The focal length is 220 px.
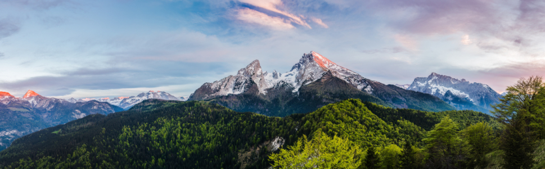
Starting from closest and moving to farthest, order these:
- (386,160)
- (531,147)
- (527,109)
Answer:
1. (531,147)
2. (527,109)
3. (386,160)

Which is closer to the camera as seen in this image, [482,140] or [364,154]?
[482,140]

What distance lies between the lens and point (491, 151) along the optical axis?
42.5 m

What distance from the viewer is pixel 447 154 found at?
4391 cm

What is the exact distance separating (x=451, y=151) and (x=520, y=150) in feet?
45.8

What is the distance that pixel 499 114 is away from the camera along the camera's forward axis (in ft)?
160

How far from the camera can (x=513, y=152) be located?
3238cm

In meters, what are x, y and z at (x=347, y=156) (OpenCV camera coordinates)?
(12.79, 12.17, 36.75)

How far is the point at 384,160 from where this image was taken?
56.2 metres

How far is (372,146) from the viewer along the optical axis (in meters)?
46.6

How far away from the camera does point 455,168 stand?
42.1 m

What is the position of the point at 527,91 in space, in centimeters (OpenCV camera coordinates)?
(5216, 144, 4422)

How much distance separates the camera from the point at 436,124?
47.7 meters

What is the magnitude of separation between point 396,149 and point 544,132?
1266 inches

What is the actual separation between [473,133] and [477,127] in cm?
201

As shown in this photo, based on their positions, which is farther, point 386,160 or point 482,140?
point 386,160

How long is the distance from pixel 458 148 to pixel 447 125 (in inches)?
191

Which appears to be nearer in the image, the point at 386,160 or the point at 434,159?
the point at 434,159

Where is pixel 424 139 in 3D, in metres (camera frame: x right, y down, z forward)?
(34.04, 12.29, 48.53)

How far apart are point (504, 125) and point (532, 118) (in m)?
4.05

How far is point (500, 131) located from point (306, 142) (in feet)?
170

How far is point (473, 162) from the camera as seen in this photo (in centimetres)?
4194

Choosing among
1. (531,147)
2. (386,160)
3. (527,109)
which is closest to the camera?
(531,147)
